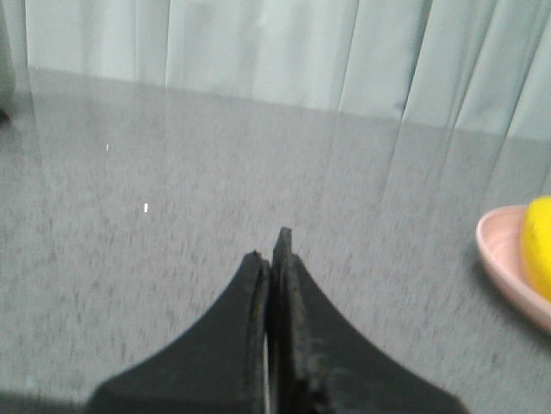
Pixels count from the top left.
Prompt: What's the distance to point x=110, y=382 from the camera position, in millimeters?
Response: 58

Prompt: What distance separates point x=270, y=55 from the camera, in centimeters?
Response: 75

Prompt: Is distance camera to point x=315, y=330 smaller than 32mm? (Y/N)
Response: N.

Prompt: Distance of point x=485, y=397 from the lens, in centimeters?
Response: 21

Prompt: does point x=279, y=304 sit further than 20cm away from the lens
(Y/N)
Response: N.

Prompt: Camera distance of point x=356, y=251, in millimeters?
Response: 327

